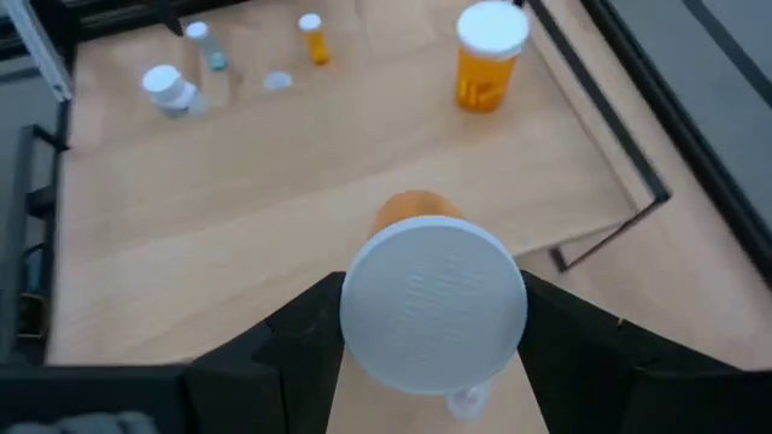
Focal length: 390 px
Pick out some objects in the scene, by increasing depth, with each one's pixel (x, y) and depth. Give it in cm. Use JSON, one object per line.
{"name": "small orange vial", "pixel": [491, 35], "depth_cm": 24.0}
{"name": "clear plastic cap", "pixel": [493, 29], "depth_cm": 24.1}
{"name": "clear plastic cap", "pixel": [162, 82], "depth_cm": 42.3}
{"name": "white plastic bottle", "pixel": [169, 91], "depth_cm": 42.5}
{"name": "small orange vial", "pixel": [310, 23], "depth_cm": 47.2}
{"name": "clear plastic cap", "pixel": [311, 22], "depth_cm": 47.2}
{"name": "clear plastic cap", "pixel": [197, 30], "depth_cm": 48.5}
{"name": "white plastic bottle", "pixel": [215, 57], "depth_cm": 52.5}

